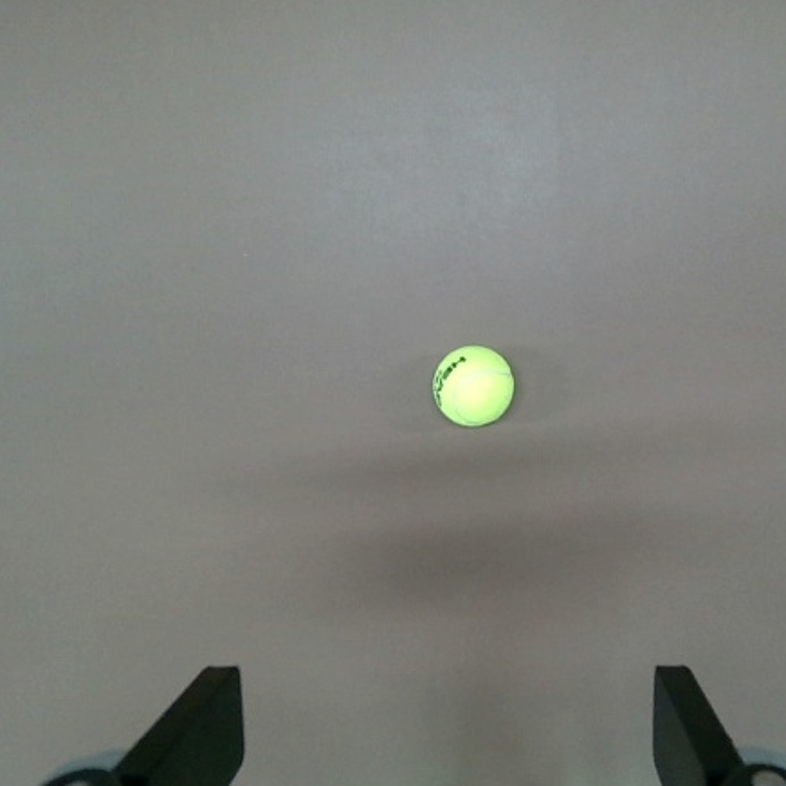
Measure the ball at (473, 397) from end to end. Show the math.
Actual span ~ 6.3 cm
Edge pixels: (473, 347), (473, 426)
Span in the image = 426 - 347 = 79 px
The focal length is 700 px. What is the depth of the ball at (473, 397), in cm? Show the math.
Distance from the camera = focal length * actual span / span in the image = 700 * 6.3 / 79 = 55.8 cm
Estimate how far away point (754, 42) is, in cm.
54.2
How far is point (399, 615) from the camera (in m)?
0.64
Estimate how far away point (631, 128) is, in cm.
55.5
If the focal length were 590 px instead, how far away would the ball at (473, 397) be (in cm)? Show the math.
Distance from the camera = focal length * actual span / span in the image = 590 * 6.3 / 79 = 47.1 cm
